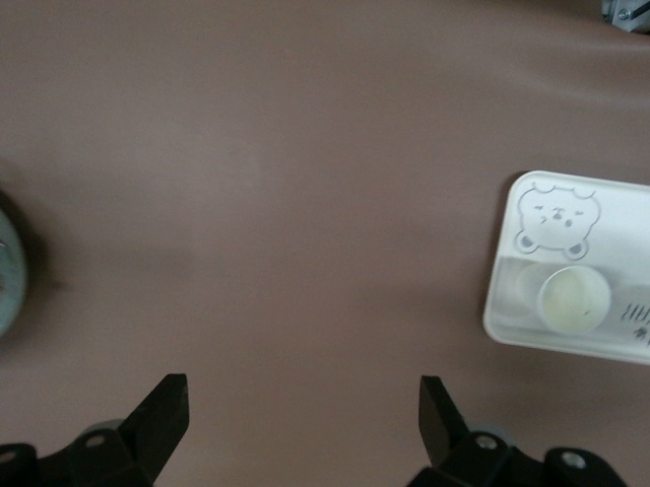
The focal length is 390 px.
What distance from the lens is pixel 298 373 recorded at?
53.1 cm

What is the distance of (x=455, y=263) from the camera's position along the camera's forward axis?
0.505 m

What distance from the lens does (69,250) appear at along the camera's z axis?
52.2 centimetres

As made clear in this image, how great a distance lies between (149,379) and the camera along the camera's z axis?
0.541m

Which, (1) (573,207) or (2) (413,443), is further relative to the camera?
(2) (413,443)

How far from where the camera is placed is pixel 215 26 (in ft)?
1.572

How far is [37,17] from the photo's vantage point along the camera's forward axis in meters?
0.485

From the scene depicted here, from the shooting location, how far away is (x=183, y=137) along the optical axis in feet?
1.631

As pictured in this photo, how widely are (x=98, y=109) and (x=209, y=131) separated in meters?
0.147

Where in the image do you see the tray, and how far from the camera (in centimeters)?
(620, 203), 48.4 centimeters

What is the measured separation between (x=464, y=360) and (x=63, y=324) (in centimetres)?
54.7

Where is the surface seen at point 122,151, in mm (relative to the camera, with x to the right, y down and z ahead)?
(-265, -124, 502)

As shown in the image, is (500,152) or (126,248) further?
(126,248)

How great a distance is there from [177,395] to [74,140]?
19.38 inches

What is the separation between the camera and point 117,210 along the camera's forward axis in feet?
1.682

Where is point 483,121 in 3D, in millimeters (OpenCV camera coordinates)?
(191, -156, 481)

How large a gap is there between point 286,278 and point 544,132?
1.215 ft

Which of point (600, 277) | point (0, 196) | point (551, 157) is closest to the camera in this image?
point (600, 277)
